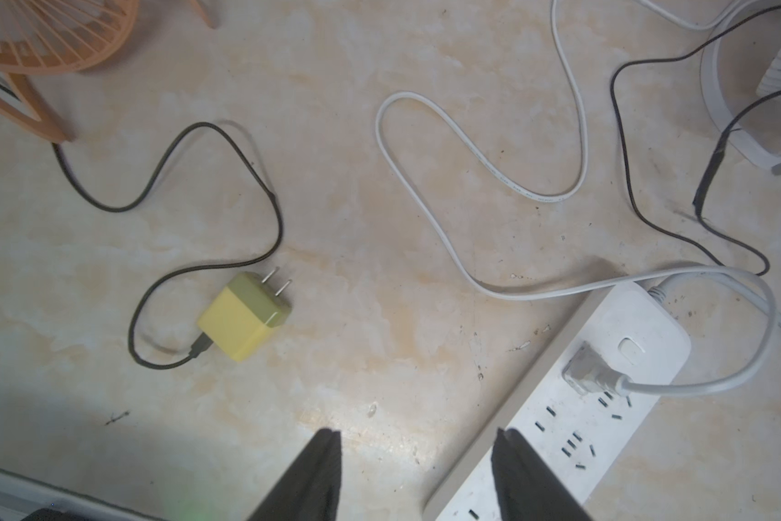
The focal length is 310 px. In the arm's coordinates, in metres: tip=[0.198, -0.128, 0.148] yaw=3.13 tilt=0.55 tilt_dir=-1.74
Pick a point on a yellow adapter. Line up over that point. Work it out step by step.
Yellow adapter: pixel (245, 317)
Where the gripper would land: (384, 338)
Error right in the image ~ -0.091 m
Error up in the image ~ 0.019 m
Image right, in the arm's axes = (cos(yaw), sin(yaw)) = (cos(3.13), sin(3.13)) = (-1.000, 0.012)
Image up, in the arm's axes = (-sin(yaw), cos(yaw)) = (-0.012, -1.000)
Move = error right * image right + error up * image up = -0.091 * (-1.000, 0.012) + 0.019 * (-0.012, -1.000) = (0.091, -0.020) m
New position = tip + move = (0.198, -0.128) + (0.091, -0.020) = (0.289, -0.148) m
Length of the move = sqrt(0.091**2 + (-0.020)**2) = 0.093 m
Lined up to begin with (within 0.02 m)? 0.093 >= 0.02, so no
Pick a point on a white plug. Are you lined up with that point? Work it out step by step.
White plug: pixel (586, 372)
Where the gripper would land: (384, 338)
Error right in the image ~ 0.129 m
Error up in the image ~ -0.015 m
Image right, in the arm's axes = (cos(yaw), sin(yaw)) = (cos(3.13), sin(3.13)) = (-1.000, 0.012)
Image up, in the arm's axes = (-sin(yaw), cos(yaw)) = (-0.012, -1.000)
Move = error right * image right + error up * image up = 0.129 * (-1.000, 0.012) + (-0.015) * (-0.012, -1.000) = (-0.129, 0.017) m
New position = tip + move = (0.198, -0.128) + (-0.129, 0.017) = (0.069, -0.111) m
Length of the move = sqrt((-0.129)**2 + 0.017**2) = 0.130 m
Lined up (within 0.02 m)? 0.130 >= 0.02, so no
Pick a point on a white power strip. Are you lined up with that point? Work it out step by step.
White power strip: pixel (647, 318)
Where the gripper would land: (384, 338)
Error right in the image ~ 0.181 m
Error up in the image ~ 0.016 m
Image right, in the arm's axes = (cos(yaw), sin(yaw)) = (cos(3.13), sin(3.13)) = (-1.000, 0.012)
Image up, in the arm's axes = (-sin(yaw), cos(yaw)) = (-0.012, -1.000)
Move = error right * image right + error up * image up = 0.181 * (-1.000, 0.012) + 0.016 * (-0.012, -1.000) = (-0.181, -0.014) m
New position = tip + move = (0.198, -0.128) + (-0.181, -0.014) = (0.017, -0.142) m
Length of the move = sqrt((-0.181)**2 + (-0.014)**2) = 0.182 m
Lined up (within 0.02 m)? 0.182 >= 0.02, so no
